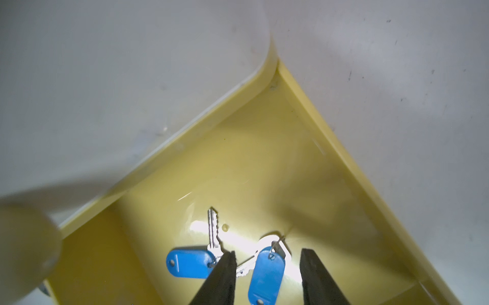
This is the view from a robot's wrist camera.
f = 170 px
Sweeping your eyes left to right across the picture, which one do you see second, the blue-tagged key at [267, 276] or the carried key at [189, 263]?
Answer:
the blue-tagged key
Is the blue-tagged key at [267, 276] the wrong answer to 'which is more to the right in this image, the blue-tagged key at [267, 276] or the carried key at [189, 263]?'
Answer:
no
